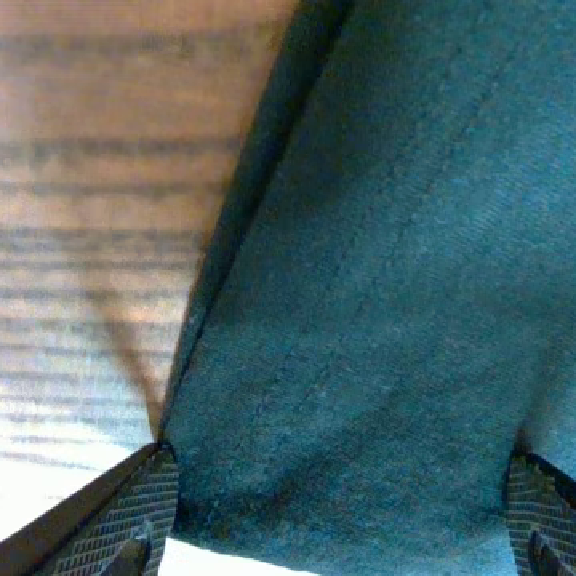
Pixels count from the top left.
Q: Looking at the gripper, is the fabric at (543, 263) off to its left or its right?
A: right
